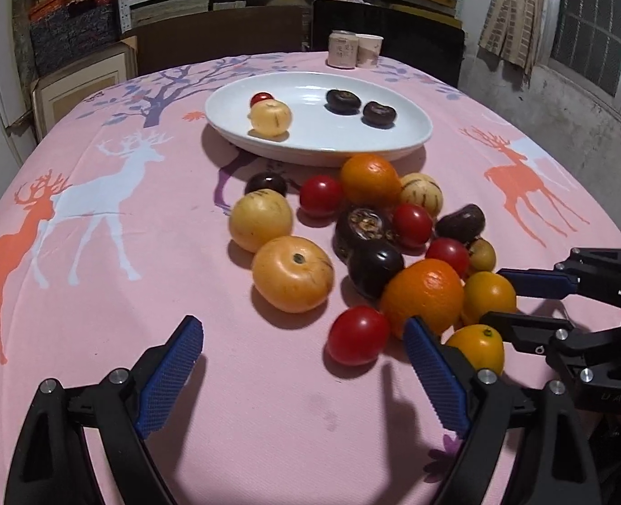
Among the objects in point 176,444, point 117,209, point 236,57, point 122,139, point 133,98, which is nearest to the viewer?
point 176,444

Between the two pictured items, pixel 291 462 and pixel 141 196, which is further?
pixel 141 196

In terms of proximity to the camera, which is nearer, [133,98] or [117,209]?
[117,209]

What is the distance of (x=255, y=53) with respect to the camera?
3.599 feet

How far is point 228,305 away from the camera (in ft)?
0.50

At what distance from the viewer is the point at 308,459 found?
0.331ft

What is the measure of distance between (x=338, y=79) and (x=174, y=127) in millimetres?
247

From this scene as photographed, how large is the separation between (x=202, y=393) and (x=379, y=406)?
0.09 m

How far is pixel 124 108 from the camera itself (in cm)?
34.8

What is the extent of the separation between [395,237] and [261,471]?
0.16 metres

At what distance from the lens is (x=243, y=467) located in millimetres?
95

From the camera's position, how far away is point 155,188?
0.21 m

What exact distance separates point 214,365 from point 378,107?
1.027 feet

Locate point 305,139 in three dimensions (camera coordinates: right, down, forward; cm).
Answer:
(-0.5, -11.5, 26.7)

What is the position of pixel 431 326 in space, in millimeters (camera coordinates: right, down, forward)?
(59, 36, 123)

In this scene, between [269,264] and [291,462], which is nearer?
[291,462]

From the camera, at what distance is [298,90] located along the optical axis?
35.5 centimetres

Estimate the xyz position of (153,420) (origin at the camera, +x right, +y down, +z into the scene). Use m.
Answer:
(-0.046, 0.051, 0.062)

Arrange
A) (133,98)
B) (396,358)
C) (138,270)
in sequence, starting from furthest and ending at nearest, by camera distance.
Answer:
(133,98) → (138,270) → (396,358)

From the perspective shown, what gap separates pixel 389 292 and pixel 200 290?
0.353 feet

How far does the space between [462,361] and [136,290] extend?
176mm

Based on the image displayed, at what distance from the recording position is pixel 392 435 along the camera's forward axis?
109mm

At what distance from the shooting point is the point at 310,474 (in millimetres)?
96
